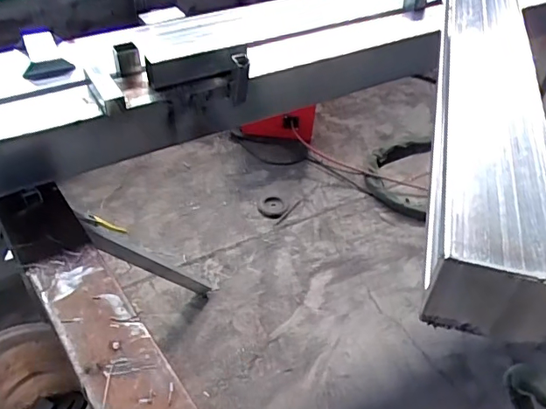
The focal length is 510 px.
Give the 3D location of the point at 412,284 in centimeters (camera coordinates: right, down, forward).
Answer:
(38.1, 21.9, 140.5)

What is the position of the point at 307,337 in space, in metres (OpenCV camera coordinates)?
(0.085, 0.330, 1.271)

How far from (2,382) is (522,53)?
1279 mm

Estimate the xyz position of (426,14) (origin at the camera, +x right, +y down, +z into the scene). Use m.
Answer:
(0.271, -0.336, 0.909)

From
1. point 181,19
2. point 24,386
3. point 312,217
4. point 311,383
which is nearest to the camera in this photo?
point 181,19

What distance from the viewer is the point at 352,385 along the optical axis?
1186 millimetres

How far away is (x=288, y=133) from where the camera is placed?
6.006 feet

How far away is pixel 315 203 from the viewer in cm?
161.2

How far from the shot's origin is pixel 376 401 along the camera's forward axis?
1.159 meters

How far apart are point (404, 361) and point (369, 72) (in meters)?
0.733

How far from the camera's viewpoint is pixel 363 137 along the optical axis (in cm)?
197.3

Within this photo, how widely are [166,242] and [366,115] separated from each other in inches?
38.88

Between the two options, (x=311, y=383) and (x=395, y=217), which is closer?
(x=311, y=383)

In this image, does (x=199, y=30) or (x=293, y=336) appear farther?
(x=293, y=336)

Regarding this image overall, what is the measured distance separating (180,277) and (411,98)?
1344mm

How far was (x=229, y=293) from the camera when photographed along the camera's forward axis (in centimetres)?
134.6

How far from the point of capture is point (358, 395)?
1.163m

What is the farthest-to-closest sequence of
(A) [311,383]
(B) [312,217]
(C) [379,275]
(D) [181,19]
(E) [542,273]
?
(B) [312,217] → (C) [379,275] → (A) [311,383] → (D) [181,19] → (E) [542,273]

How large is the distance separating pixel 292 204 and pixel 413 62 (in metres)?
0.780

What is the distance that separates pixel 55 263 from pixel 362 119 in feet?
5.248

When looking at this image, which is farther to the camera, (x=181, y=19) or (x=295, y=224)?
(x=295, y=224)

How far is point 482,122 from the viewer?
124.3cm

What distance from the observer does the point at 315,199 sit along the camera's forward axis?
1624 mm
